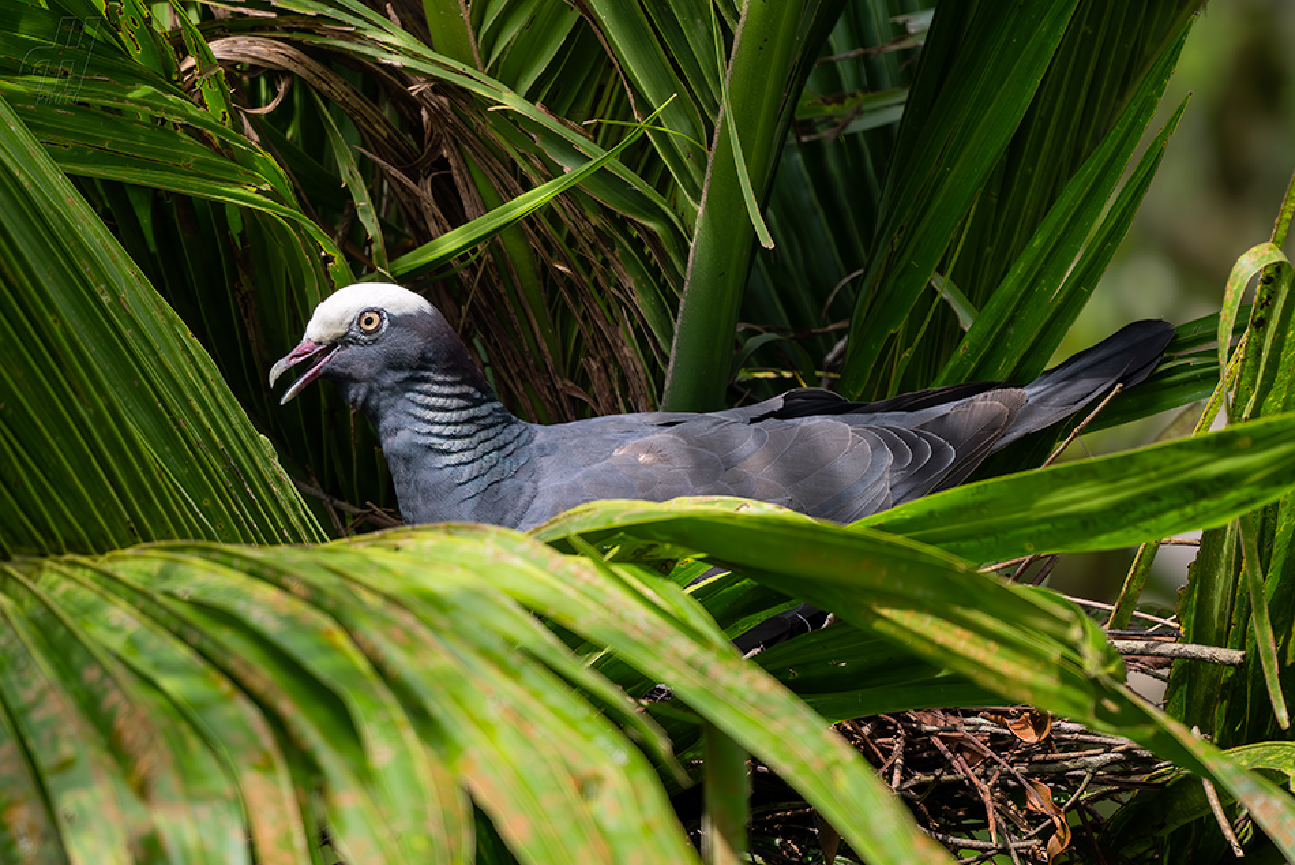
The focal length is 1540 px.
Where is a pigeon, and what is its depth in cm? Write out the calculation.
Pixel: (665, 446)
Opposite edges: (270, 385), (1143, 378)
Size in pixels = sqrt((1143 - 270)^2 + (385 - 378)^2) = 873 px
True size: about 34.1 cm
Distance = focal length * true size / size in pixels = 1540 * 34.1 / 873 = 60.2 cm
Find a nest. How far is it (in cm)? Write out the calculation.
Pixel: (972, 785)
Opposite edges: (755, 801), (1168, 764)
Size in pixels = sqrt((1168 - 755)^2 + (801 - 764)^2) = 415 px
True size: about 13.7 cm
Distance = focal length * true size / size in pixels = 1540 * 13.7 / 415 = 50.8 cm
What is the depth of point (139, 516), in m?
0.371
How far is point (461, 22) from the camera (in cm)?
59.3
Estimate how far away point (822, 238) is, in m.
0.693
